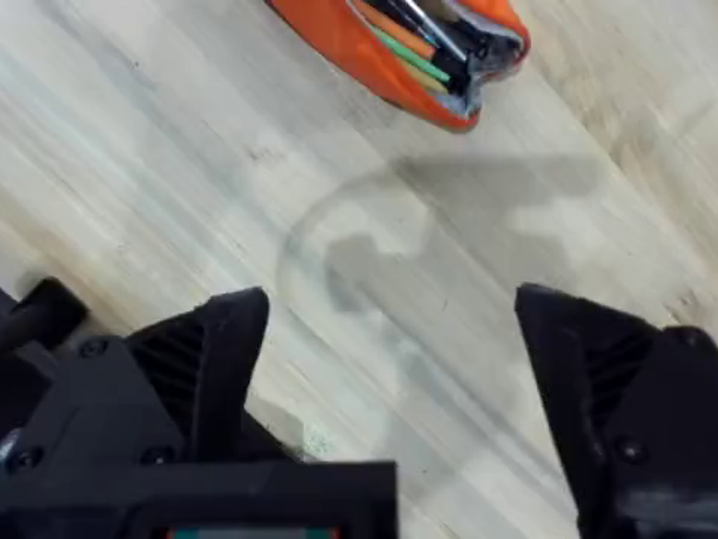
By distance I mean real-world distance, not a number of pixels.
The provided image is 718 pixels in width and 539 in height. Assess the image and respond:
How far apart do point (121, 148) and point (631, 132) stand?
414 millimetres

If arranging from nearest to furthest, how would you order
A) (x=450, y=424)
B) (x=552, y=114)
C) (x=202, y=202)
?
1. (x=552, y=114)
2. (x=202, y=202)
3. (x=450, y=424)

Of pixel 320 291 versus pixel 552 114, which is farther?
pixel 320 291

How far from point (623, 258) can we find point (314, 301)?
0.265 metres

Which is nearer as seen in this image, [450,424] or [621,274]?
[621,274]

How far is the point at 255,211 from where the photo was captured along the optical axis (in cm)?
46.1

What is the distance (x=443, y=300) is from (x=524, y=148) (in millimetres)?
142

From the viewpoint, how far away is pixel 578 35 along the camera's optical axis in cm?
41.4

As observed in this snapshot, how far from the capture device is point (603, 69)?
0.419 meters

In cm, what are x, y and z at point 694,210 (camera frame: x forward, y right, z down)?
(43.9, 27.9, -4.9)

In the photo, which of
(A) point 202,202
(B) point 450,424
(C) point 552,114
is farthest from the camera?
(B) point 450,424

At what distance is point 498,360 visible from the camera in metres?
0.478

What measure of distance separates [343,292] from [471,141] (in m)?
0.166

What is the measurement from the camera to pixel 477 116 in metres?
0.390

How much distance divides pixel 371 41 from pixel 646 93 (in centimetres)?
23.3

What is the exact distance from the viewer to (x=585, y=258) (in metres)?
0.453

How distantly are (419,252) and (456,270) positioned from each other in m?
0.036

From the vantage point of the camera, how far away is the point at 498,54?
382 mm

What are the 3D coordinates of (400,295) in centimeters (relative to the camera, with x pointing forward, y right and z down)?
(47.0, 3.6, 2.2)

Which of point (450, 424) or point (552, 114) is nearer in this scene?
point (552, 114)

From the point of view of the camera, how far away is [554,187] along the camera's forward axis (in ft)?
1.449

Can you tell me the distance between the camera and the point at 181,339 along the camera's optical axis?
152 mm

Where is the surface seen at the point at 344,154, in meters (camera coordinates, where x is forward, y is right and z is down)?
(0.446, -0.011, -0.094)
